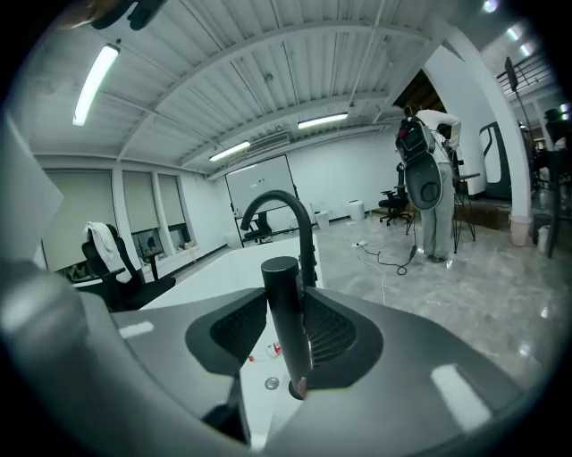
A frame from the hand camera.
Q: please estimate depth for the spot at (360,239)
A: Looks like 212.1 centimeters.
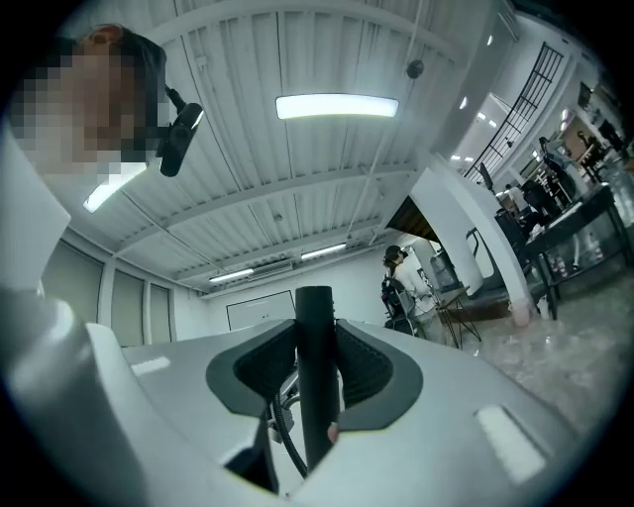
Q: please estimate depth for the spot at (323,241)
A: Looks like 355.9 centimeters.
